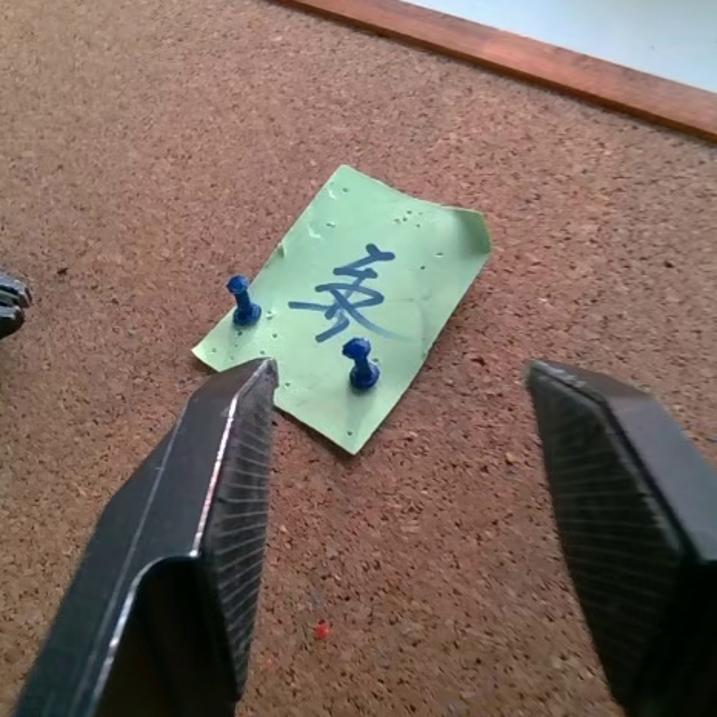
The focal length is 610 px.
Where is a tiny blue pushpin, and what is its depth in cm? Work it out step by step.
Position in the image: (356, 348)
Edge pixels: (352, 338), (369, 388)
Span in the image = sqrt((369 - 352)^2 + (388 - 338)^2) = 53 px
Real span: about 1.2 cm
Depth = focal length * real span / span in the image = 610 * 1.2 / 53 = 13.8 cm
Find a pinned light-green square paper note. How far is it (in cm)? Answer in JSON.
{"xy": [359, 223], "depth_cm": 16.9}
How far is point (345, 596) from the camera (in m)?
0.120
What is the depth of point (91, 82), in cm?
22.4
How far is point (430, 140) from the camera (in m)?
0.186
